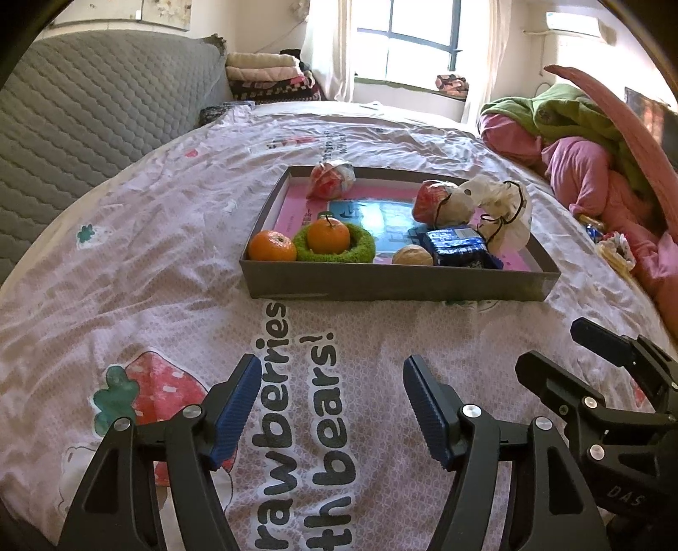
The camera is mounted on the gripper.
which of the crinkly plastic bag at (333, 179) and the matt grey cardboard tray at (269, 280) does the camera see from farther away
crinkly plastic bag
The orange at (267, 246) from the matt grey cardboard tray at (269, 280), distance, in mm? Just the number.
27
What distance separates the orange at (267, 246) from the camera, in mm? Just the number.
197
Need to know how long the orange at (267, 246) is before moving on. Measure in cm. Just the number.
3.8
